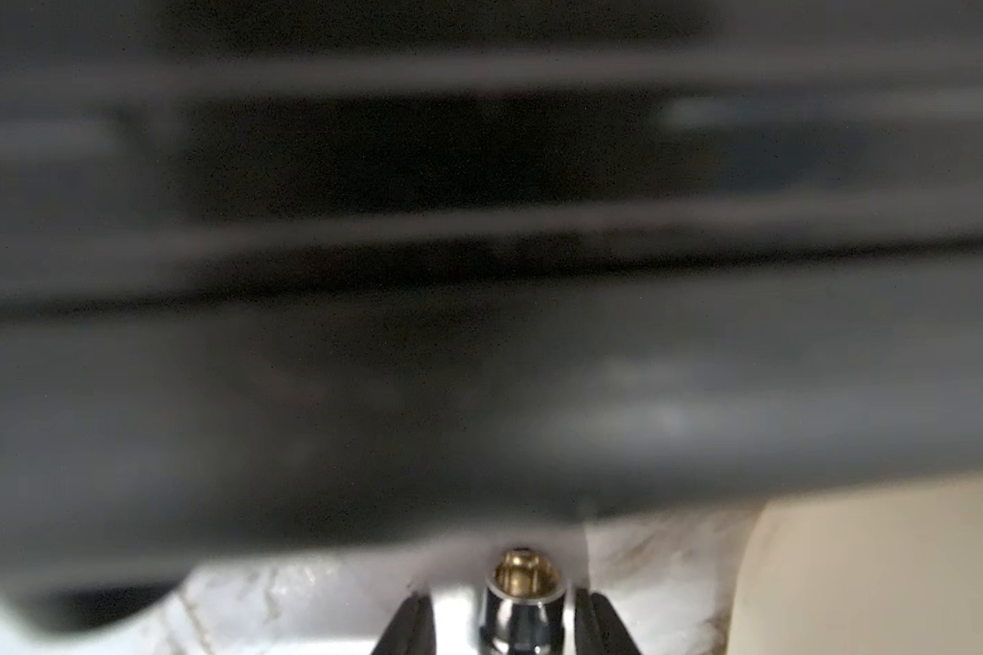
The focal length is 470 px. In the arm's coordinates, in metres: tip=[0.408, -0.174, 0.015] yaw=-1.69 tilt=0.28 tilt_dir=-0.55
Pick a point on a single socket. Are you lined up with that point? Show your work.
Single socket: pixel (520, 640)
Spot straight below the gripper: (508, 619)
Gap right in the image: about 0.002 m
Gap up in the image: about 0.004 m
Image right, in the arm's axes = (cos(yaw), sin(yaw)) = (cos(-1.69), sin(-1.69)) = (-0.119, -0.993)
Image up, in the arm's axes = (-sin(yaw), cos(yaw)) = (0.993, -0.119)
Move = gap right * image right + gap up * image up = 0.002 * (-0.119, -0.993) + 0.004 * (0.993, -0.119) = (0.004, -0.002) m
Target = tip + move = (0.408, -0.174) + (0.004, -0.002) = (0.412, -0.176) m
Distance to move = sqrt(0.004^2 + (-0.002)^2) = 0.004 m
Lined up (within 0.02 m)? 0.004 < 0.02, so yes
